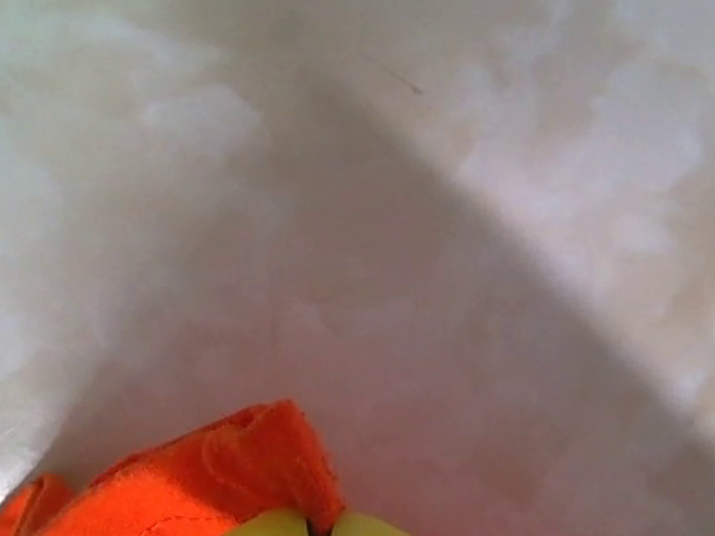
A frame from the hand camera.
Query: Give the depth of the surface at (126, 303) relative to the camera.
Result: 142 mm
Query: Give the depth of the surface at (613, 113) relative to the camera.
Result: 149 mm
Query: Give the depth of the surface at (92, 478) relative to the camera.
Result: 151 mm
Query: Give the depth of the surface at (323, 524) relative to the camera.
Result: 87 mm
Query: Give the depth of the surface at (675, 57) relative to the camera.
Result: 148 mm
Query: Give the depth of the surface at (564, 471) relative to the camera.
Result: 171 mm
